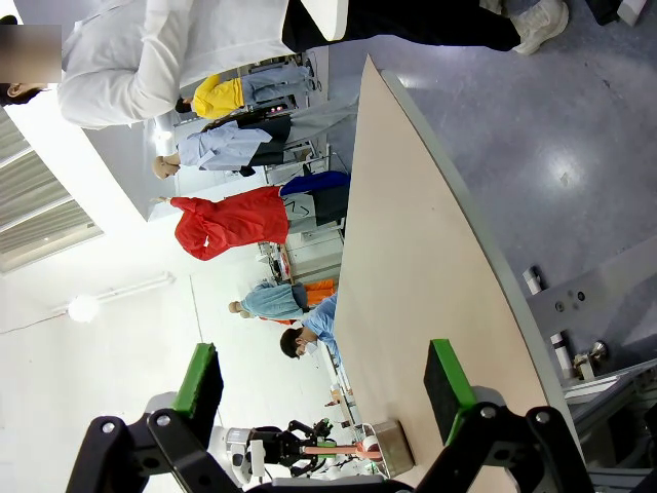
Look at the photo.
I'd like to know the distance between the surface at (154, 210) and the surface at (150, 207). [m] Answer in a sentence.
From the surface at (154, 210) to the surface at (150, 207) it is 0.07m.
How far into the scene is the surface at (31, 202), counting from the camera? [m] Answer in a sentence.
In this image, the depth of the surface at (31, 202) is roughly 3.63m.
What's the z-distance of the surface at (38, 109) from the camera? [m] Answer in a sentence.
The distance from the camera to the surface at (38, 109) is 2.49m.
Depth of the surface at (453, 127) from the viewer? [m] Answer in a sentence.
Relative to the camera, the surface at (453, 127) sits at a depth of 1.59m.
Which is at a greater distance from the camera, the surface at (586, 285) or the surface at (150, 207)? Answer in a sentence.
Comparing how far the surface at (586, 285) and the surface at (150, 207) are from the camera, the farther is the surface at (150, 207).
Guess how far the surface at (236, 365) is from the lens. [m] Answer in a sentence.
Along the camera's viewing axis, the surface at (236, 365) is 4.80m out.
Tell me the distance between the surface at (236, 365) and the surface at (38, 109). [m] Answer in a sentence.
The actual distance between the surface at (236, 365) and the surface at (38, 109) is close to 3.94m.
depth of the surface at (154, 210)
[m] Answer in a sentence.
The picture puts the surface at (154, 210) at a depth of 4.72m.
